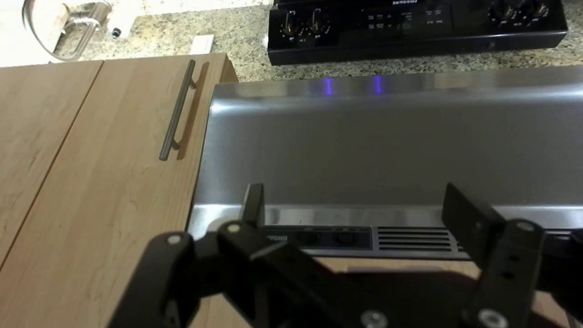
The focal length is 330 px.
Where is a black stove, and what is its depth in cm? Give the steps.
Location: (324, 30)
Edges: (268, 32), (566, 32)
Apparent size = 566 - 268 = 298 px
Physical size ≈ 76.6 cm
Distance = focal length · physical size / apparent size = 330 · 76.6 / 298 = 84.8 cm
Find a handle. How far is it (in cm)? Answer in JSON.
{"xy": [171, 144], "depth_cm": 50.1}
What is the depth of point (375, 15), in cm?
92.7
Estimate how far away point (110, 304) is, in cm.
41.4
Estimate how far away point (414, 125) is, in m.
0.348
